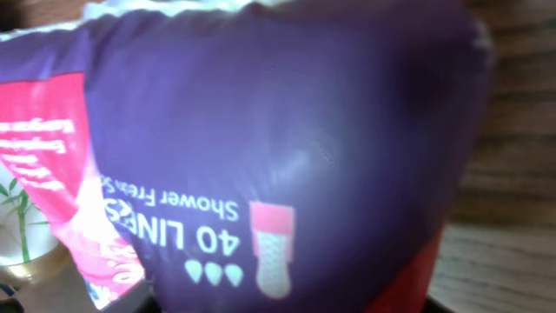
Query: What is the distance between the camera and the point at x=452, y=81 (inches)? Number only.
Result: 2.6
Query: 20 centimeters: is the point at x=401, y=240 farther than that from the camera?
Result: No
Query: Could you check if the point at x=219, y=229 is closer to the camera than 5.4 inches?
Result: Yes
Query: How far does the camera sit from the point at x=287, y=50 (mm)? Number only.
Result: 62
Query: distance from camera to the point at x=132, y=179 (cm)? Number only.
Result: 6.8
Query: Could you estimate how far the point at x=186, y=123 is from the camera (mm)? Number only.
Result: 64
